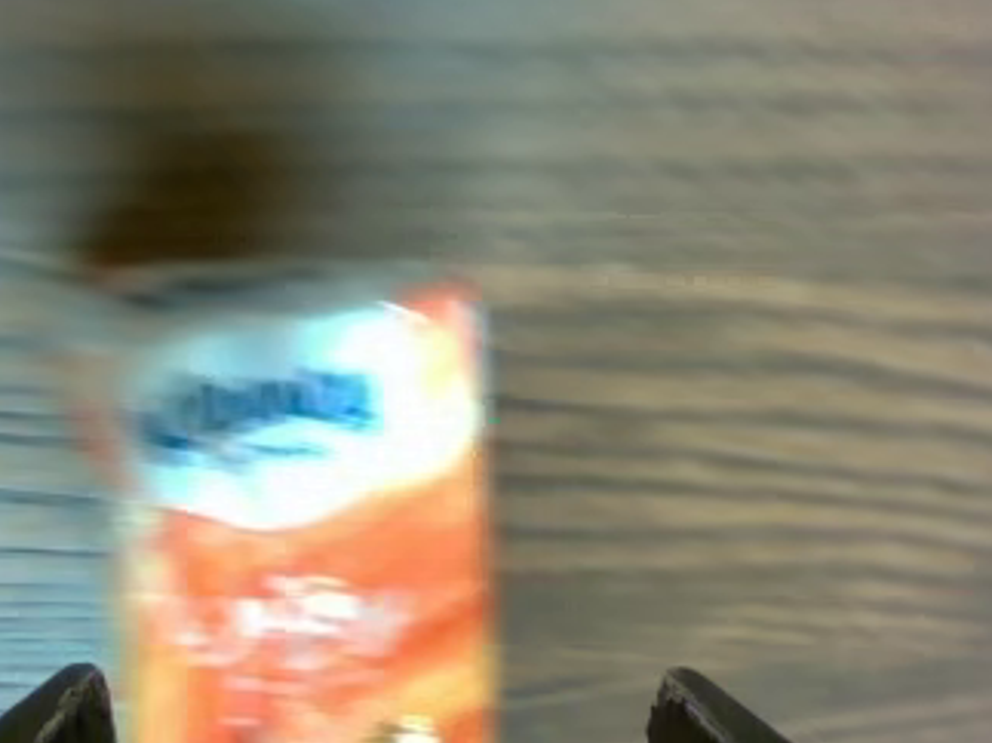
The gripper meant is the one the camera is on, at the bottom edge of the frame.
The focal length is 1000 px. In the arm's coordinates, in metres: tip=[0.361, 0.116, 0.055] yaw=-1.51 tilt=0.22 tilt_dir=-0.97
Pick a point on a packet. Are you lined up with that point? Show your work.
Packet: at (277, 382)
Where the gripper would land: (325, 550)
Offset right in the image ≈ -0.006 m
Offset up in the image ≈ 0.020 m
Image right, in the arm's axes = (cos(yaw), sin(yaw)) = (cos(-1.51), sin(-1.51)) = (0.061, -0.998)
Image up, in the arm's axes = (-sin(yaw), cos(yaw)) = (0.998, 0.061)
Move = offset right × image right + offset up × image up = -0.006 × (0.061, -0.998) + 0.020 × (0.998, 0.061) = (0.020, 0.007) m
Target = tip + move = (0.361, 0.116) + (0.020, 0.007) = (0.381, 0.123) m
Length of the move = √(0.020² + 0.007²) = 0.021 m
Lined up (within 0.02 m)? 0.021 ≥ 0.02, so no
